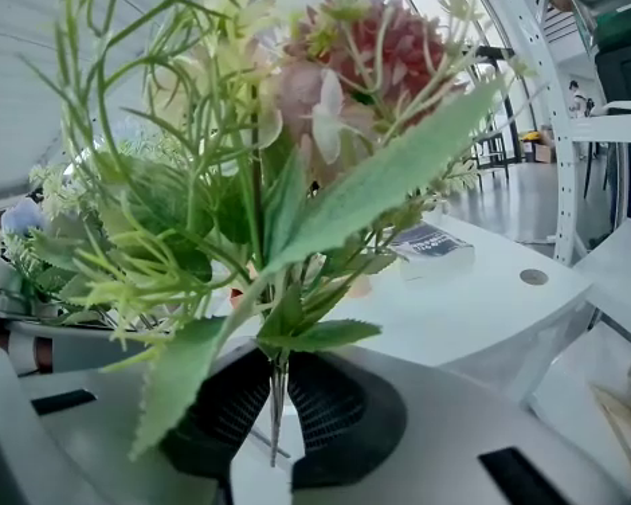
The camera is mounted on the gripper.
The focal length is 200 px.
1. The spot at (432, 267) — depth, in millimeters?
Around 418 mm
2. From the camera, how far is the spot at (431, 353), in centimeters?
Around 26.8 cm
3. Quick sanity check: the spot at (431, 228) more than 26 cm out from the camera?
Yes
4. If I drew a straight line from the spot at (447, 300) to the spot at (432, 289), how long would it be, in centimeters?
Around 3.8 cm
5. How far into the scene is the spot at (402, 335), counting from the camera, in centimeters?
Around 31.5 cm
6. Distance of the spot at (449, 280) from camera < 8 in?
No
